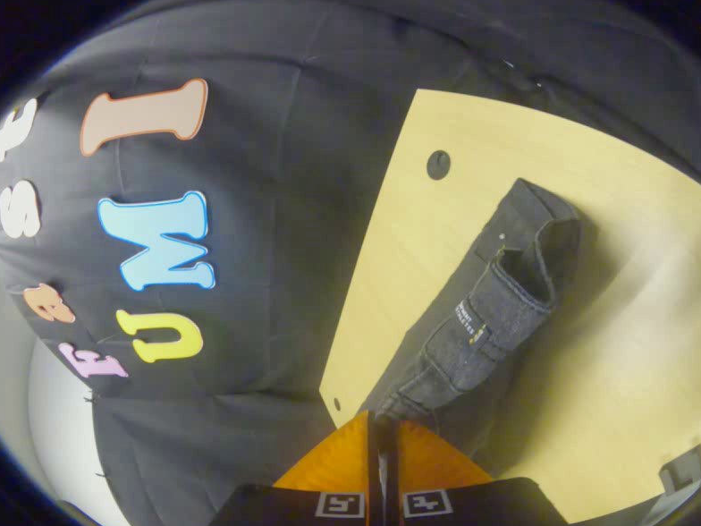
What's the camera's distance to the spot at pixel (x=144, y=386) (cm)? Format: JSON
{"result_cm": 96.6}
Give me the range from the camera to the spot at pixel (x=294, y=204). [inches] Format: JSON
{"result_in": 27.2}
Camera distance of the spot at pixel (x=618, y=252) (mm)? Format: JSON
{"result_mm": 187}
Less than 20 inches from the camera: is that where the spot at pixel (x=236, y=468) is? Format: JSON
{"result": false}
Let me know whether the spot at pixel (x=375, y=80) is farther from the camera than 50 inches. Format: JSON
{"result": false}
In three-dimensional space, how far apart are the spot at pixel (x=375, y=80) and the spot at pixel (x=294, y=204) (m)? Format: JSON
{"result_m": 0.399}
